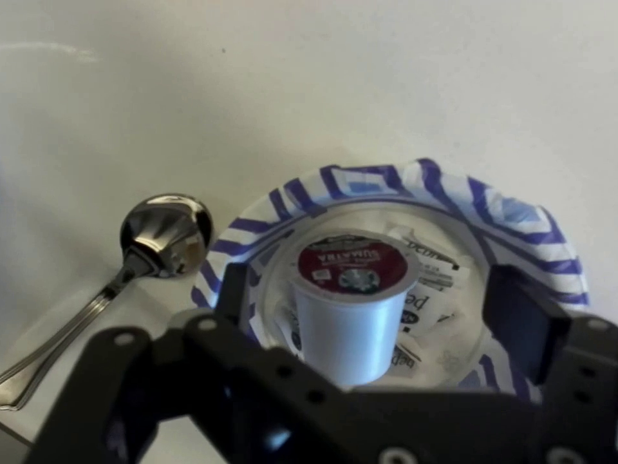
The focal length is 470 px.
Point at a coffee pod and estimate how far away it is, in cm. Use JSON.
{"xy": [350, 328], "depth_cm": 16.8}
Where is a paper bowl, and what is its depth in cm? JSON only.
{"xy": [532, 225], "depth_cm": 15.3}
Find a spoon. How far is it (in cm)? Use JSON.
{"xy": [165, 239], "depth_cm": 19.2}
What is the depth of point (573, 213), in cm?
19.2
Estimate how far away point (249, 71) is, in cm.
17.9
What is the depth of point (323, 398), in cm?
8.5
